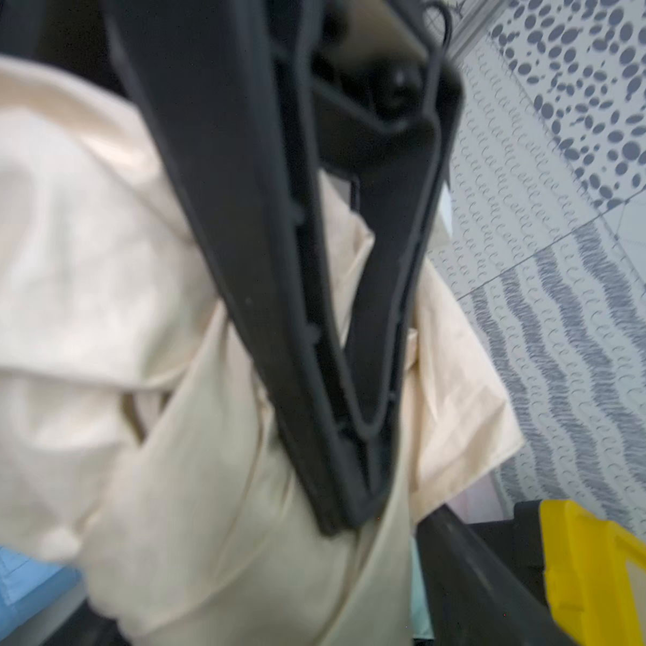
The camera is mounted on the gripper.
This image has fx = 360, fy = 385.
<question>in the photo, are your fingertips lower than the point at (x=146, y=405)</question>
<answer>Yes.</answer>
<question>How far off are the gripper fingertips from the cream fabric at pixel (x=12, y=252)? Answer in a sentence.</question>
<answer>The cream fabric at pixel (x=12, y=252) is 8.5 centimeters away.</answer>
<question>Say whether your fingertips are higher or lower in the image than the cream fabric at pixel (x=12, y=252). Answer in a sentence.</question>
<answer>The fingertips are lower in the image.</answer>
